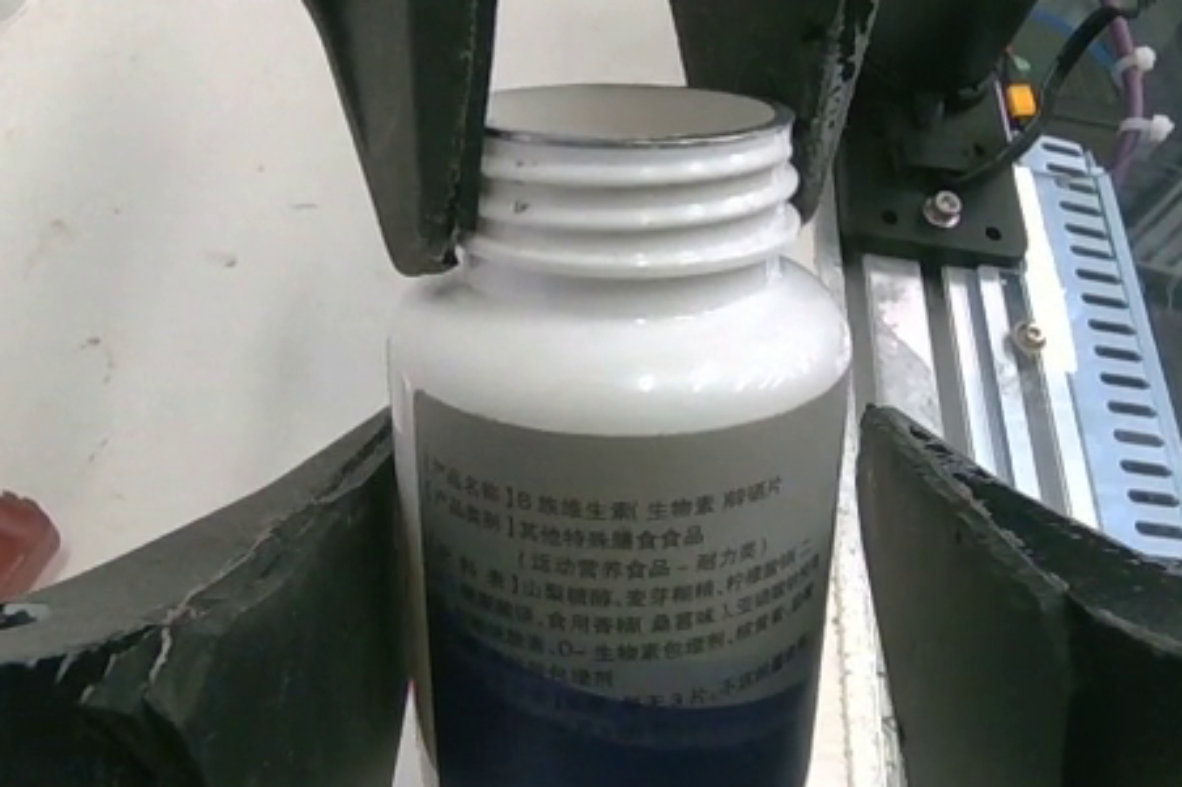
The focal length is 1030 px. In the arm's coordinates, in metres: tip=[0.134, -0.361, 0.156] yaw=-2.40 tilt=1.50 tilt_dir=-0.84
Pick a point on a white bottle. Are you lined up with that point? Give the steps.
White bottle: at (621, 390)
Spot straight below the gripper: (647, 432)
Gap right in the picture ≈ -0.011 m
Gap up in the picture ≈ -0.025 m (measured in the arm's xy plane; from this camera angle, the point appears above the landing spot)
Picture right, in the arm's axes = (cos(yaw), sin(yaw)) = (cos(-2.40), sin(-2.40)) = (-0.737, -0.675)
Picture up, in the arm's axes = (-sin(yaw), cos(yaw)) = (0.675, -0.737)
Move = gap right × picture right + gap up × picture up = -0.011 × (-0.737, -0.675) + (-0.025) × (0.675, -0.737) = (-0.009, 0.026) m
New position = tip + move = (0.134, -0.361) + (-0.009, 0.026) = (0.125, -0.335) m
Length of the move = √((-0.009)² + 0.026²) = 0.028 m
Lined up (within 0.02 m)? 0.028 ≥ 0.02, so no
